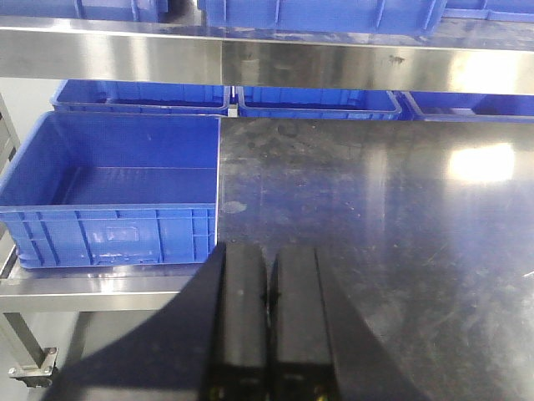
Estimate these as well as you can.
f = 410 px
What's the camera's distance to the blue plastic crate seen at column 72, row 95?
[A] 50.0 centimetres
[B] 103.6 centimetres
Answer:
[B]
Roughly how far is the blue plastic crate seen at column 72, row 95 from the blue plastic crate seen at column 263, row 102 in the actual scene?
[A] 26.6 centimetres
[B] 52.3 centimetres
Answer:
[B]
